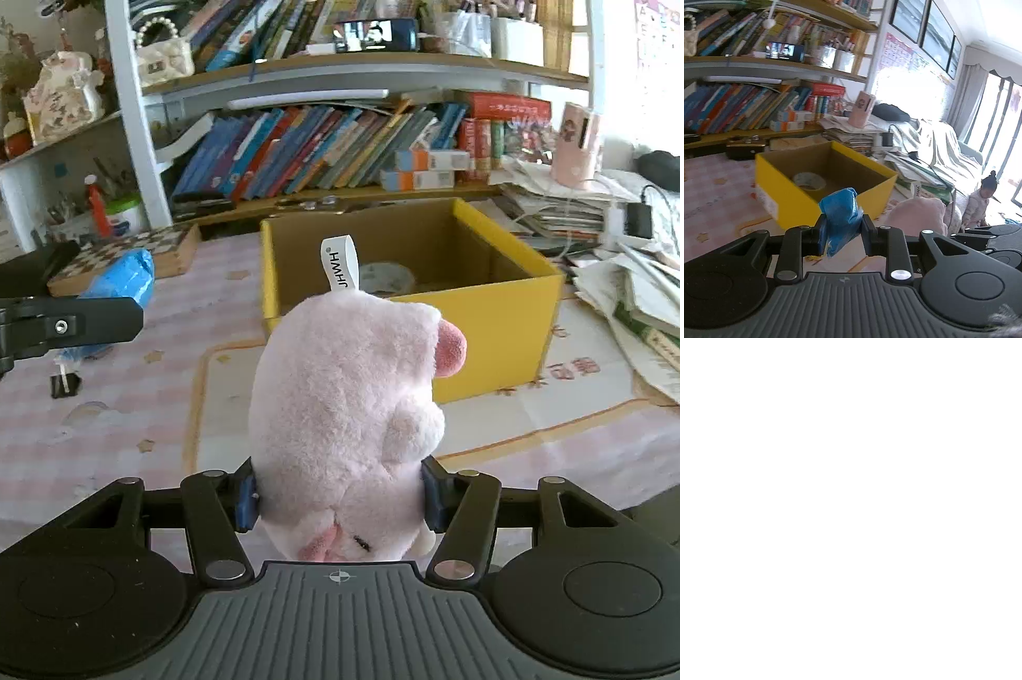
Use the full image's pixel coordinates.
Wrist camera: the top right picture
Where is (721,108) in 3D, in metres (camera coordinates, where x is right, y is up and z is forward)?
(-0.476, 0.226, 0.563)

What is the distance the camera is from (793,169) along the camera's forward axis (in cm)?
46.7

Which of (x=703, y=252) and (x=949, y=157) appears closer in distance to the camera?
(x=703, y=252)

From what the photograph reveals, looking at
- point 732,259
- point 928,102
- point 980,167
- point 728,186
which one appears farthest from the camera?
point 980,167

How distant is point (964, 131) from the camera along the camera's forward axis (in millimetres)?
3272

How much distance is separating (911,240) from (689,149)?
0.708 metres

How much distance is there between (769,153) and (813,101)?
57.1cm

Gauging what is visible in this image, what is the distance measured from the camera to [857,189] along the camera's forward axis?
1.710ft

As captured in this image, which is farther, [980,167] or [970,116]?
[970,116]

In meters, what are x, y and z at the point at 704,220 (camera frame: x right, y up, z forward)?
(-0.302, -0.104, 0.302)

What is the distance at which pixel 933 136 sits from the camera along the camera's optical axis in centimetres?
216.3

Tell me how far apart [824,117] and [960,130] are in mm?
3263

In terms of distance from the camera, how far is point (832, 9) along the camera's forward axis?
61.8cm

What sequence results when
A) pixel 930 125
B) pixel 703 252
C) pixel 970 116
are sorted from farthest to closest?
pixel 970 116, pixel 930 125, pixel 703 252

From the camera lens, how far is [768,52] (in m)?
0.566

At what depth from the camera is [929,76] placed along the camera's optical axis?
2087 millimetres

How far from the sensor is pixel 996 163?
312.9 cm

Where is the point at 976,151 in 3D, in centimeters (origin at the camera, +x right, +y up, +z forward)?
(225.7, 32.8, 301.5)

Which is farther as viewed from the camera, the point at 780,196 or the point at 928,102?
the point at 928,102

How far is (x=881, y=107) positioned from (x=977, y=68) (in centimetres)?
291.2

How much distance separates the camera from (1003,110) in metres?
2.820

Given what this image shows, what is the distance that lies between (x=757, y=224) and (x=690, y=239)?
146mm

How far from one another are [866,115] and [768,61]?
0.477 metres
